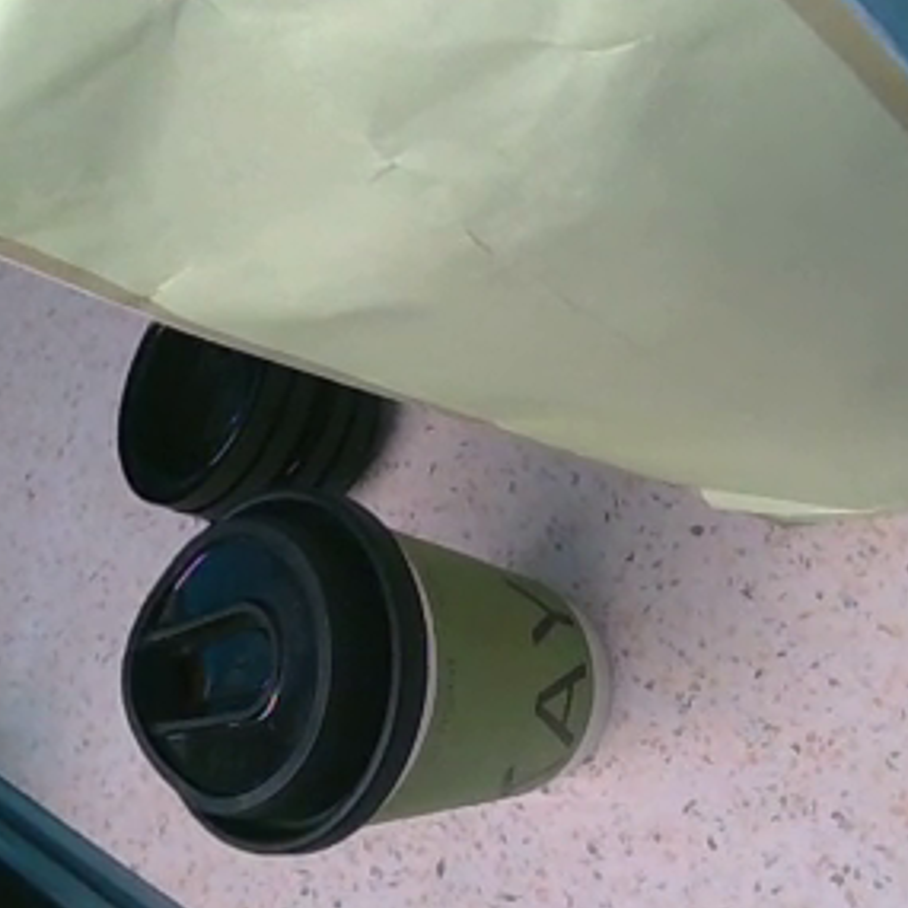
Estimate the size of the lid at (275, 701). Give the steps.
True span ~ 8.4 cm
Endpoints: (275, 495), (275, 849)
Span in pixels = 849 - 495 = 354 px
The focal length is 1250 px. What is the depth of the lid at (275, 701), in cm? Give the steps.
Depth = focal length * true span / span in pixels = 1250 * 8.4 / 354 = 29.7 cm
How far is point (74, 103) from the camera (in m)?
0.140
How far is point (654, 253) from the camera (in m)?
0.160
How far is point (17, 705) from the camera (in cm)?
57.3
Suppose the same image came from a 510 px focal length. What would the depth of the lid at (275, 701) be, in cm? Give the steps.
Depth = focal length * true span / span in pixels = 510 * 8.4 / 354 = 12.1 cm
